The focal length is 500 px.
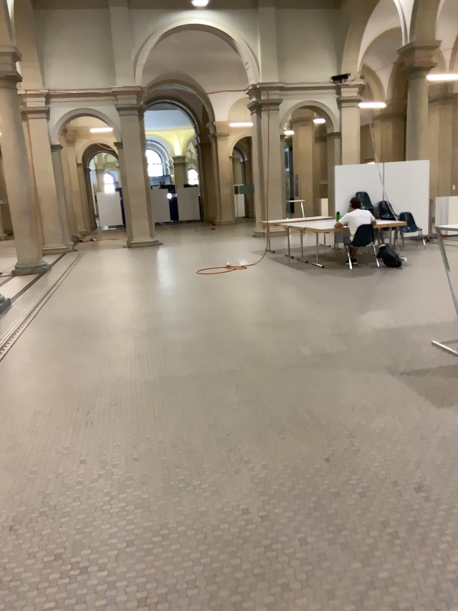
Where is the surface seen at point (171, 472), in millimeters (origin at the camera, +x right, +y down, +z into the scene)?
(-313, 968, 2797)

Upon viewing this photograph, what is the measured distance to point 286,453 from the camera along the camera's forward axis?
9.58ft

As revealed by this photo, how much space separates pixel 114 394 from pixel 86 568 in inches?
75.5

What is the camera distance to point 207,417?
3.45 m

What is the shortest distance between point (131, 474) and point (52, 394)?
1560mm

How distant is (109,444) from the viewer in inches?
124

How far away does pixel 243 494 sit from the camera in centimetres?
256

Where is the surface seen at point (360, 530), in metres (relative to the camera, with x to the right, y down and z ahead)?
(0.59, 1.03, 2.23)

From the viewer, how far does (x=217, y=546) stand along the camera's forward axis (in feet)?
7.21

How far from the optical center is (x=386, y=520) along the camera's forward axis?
89.8 inches

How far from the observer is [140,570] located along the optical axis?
6.84 feet

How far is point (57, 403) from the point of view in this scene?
3863 mm

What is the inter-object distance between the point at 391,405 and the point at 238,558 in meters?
1.73

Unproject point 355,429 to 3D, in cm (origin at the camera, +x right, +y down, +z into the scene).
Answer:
(80, 82, 314)

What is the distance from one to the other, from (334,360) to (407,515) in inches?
84.3

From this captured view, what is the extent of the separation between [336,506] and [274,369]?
189cm

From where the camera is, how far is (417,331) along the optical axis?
194 inches

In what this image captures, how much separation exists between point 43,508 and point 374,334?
3.48 metres
